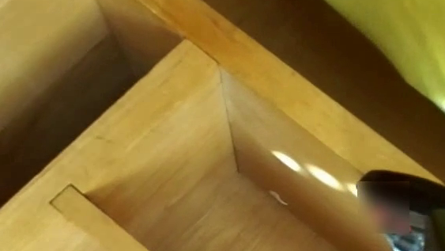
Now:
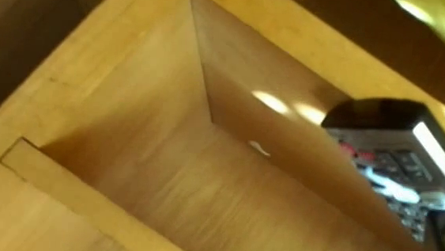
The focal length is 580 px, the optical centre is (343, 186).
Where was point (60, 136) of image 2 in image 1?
[102, 184]
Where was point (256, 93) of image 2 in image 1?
[274, 152]
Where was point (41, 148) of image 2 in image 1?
[85, 194]
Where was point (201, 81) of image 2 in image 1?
[228, 138]
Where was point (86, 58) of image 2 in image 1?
[128, 121]
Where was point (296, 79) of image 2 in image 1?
[305, 144]
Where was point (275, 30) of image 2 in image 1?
[289, 103]
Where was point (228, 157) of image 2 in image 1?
[249, 204]
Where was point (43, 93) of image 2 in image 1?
[91, 148]
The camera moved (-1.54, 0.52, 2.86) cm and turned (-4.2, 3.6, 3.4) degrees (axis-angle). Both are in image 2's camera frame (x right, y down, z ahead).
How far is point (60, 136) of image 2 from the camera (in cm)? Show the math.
Match in image 1: (102, 184)
Lens distortion: small
With the camera's turn undone = (102, 184) rotated by (4.2, -3.6, -3.4) degrees = (57, 157)
Shift in y = 157 - 136 = 21 px
Pixels from centre = 157 - 186 = -29 px
Depth = (focal length × move down - pixels from centre × move ahead) / shift = (580 × 0.52 - (-29) × 2.86) / 21 = (301.6 - (-82.94)) / 21 = 384.54 / 21 = 18.3 cm
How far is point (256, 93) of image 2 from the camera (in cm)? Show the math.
Match in image 1: (274, 152)
Lens distortion: small
With the camera's turn undone = (274, 152) rotated by (4.2, -3.6, -3.4) degrees = (233, 114)
Shift in x = 233 - 256 = -23 px
Pixels from centre = 233 - 343 = -110 px
Depth = (focal length × move right - pixels from centre × move ahead) / shift = (580 × (-1.54) - (-110) × 2.86) / (-23) = (-893.2 - (-314.6)) / (-23) = -578.6 / (-23) = 25.2 cm
